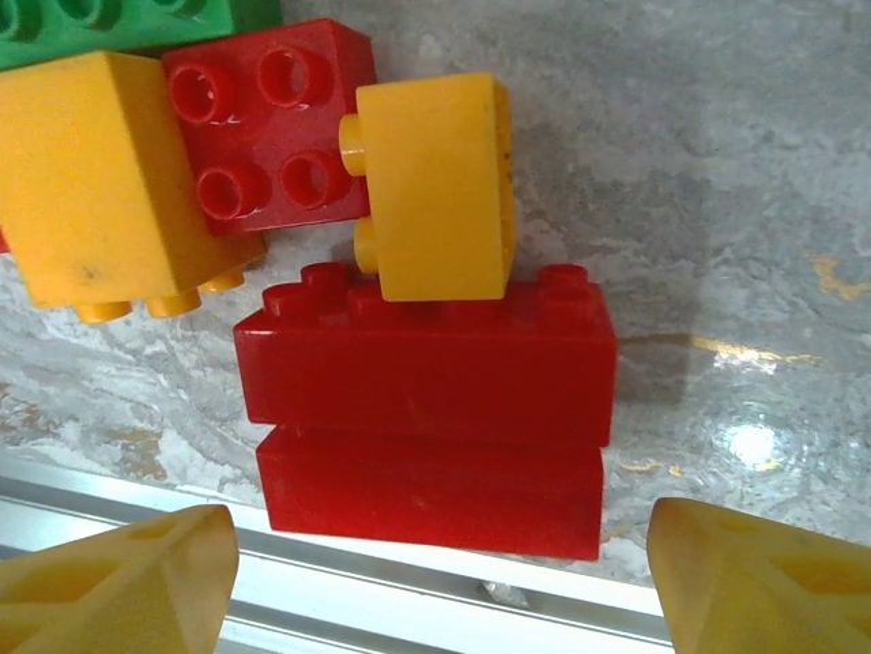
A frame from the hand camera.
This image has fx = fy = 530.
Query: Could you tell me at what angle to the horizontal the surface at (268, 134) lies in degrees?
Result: approximately 1°
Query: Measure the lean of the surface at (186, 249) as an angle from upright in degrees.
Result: approximately 5°
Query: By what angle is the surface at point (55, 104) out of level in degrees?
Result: approximately 3°
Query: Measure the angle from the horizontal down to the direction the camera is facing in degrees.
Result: approximately 66°
